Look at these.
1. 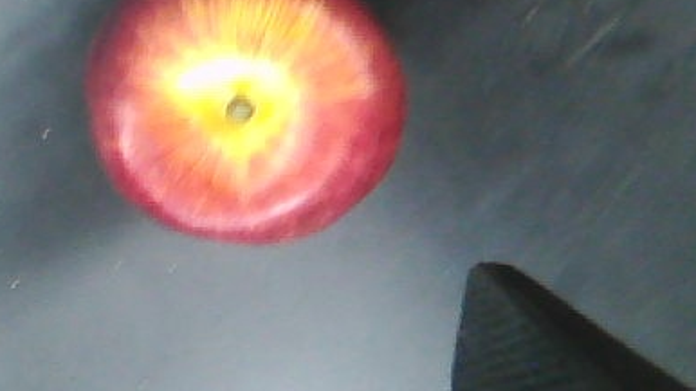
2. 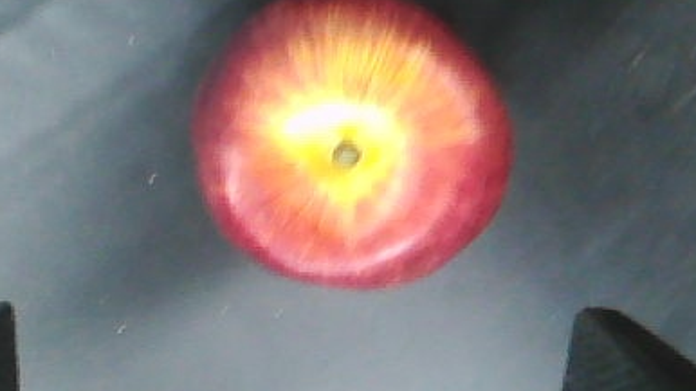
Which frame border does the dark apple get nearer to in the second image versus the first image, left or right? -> right
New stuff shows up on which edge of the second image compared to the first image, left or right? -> left
